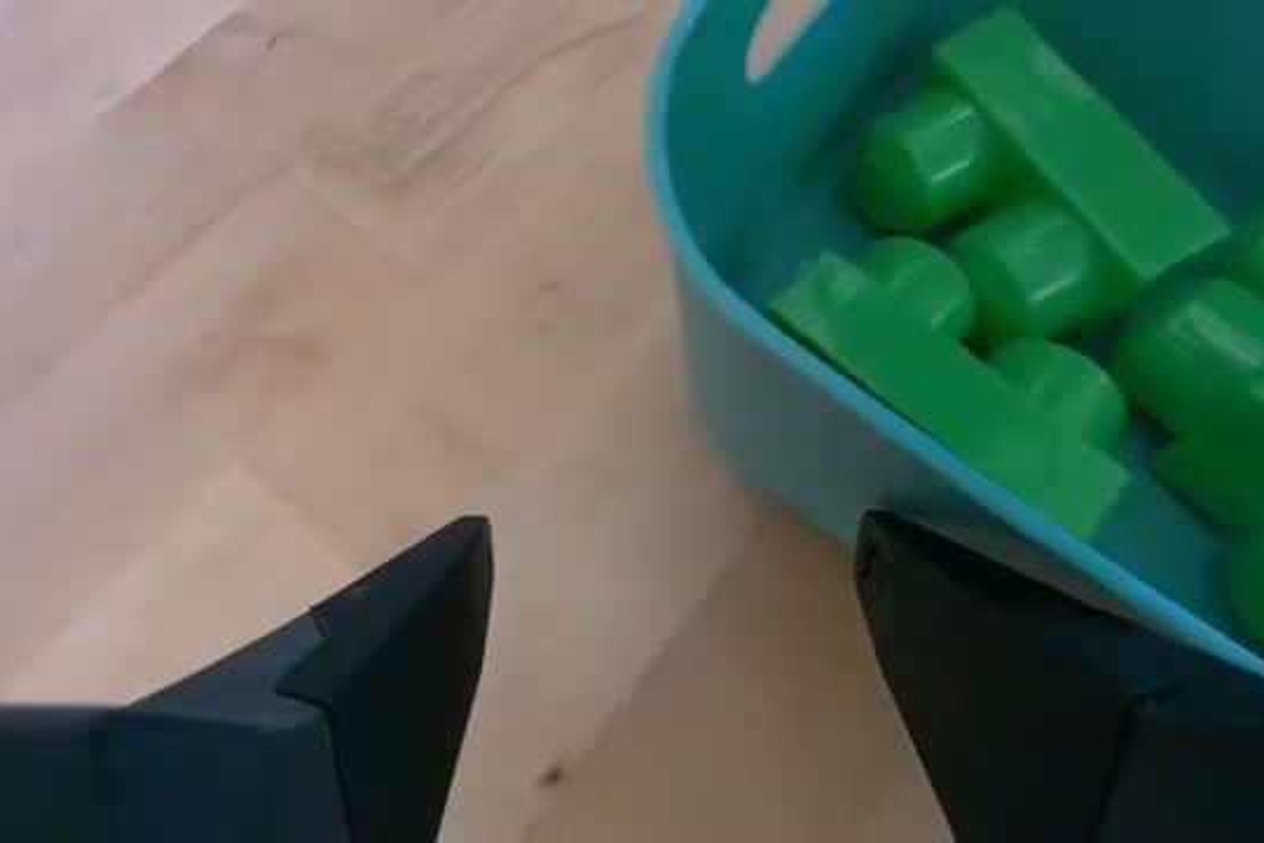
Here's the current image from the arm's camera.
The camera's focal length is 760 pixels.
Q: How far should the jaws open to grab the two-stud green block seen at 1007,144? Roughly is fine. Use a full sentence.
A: A grasp on the two-stud green block seen at 1007,144 requires a jaw opening of about 6 cm.
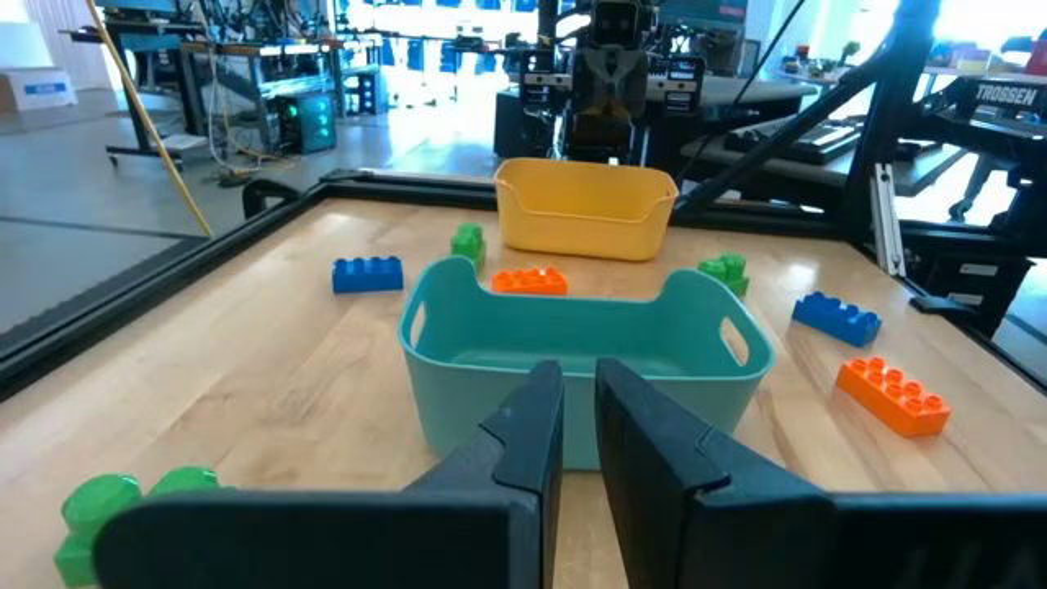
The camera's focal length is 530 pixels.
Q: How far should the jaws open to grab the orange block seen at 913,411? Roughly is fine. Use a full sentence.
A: A grasp on the orange block seen at 913,411 requires a jaw opening of about 3 cm.
